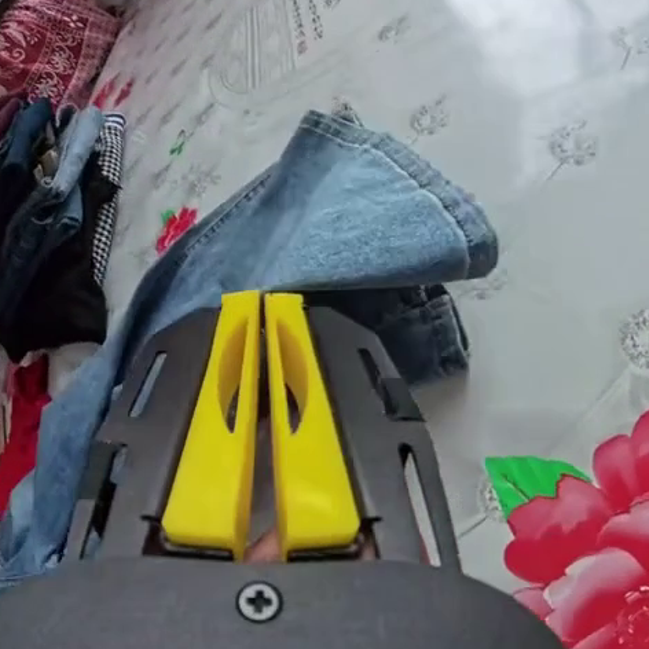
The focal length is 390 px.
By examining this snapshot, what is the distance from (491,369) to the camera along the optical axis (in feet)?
0.761

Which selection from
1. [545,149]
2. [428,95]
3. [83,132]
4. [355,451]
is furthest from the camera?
[83,132]

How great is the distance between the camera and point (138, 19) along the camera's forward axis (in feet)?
2.914

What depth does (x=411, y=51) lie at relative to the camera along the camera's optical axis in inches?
12.42

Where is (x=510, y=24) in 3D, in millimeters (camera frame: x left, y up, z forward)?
(-179, 255, 263)

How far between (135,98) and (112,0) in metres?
0.891

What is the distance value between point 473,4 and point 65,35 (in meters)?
1.273

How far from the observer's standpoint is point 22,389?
1.864ft

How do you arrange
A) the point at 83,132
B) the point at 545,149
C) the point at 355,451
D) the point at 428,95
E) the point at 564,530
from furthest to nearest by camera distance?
the point at 83,132 > the point at 428,95 > the point at 545,149 > the point at 564,530 > the point at 355,451

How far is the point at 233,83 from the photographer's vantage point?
47.2 cm

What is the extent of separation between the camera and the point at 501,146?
0.837 feet

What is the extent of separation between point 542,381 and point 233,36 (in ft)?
2.108

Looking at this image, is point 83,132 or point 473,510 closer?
point 473,510

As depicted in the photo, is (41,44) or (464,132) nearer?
(464,132)

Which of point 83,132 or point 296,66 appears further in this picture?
point 83,132

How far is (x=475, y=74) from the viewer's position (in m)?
0.276

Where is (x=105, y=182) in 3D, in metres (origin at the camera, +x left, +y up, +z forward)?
(0.347, 0.231, 0.528)

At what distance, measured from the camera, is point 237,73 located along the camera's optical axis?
473mm

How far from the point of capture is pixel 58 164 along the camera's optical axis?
1.441 feet

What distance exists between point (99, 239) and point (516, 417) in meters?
0.585

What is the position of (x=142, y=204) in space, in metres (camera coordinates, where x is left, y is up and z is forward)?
(0.274, 0.185, 0.526)

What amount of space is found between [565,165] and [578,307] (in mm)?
97

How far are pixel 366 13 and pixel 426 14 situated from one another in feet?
0.280
